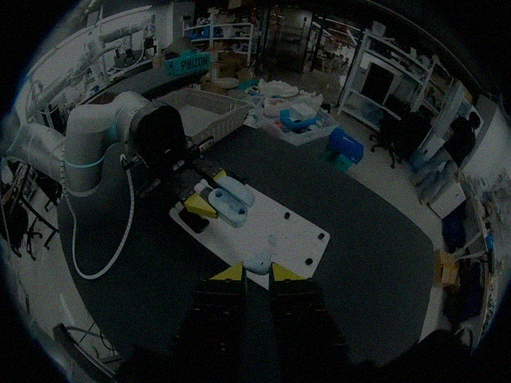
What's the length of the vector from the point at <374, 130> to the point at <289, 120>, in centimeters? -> About 282.7 cm apart.
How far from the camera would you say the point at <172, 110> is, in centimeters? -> Around 16.0 cm.
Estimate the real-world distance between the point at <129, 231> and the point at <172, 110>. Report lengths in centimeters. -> ~27.5 cm
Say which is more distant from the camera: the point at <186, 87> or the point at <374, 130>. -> The point at <374, 130> is further away.
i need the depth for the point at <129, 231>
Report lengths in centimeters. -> Roughly 28.2 cm.
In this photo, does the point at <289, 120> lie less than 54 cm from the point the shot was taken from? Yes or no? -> no
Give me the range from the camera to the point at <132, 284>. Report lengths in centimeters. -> It's about 22.4 cm away.
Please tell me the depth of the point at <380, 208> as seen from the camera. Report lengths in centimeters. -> It's about 39.0 cm away.
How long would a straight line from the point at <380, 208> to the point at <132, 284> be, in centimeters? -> They're about 62.5 cm apart.
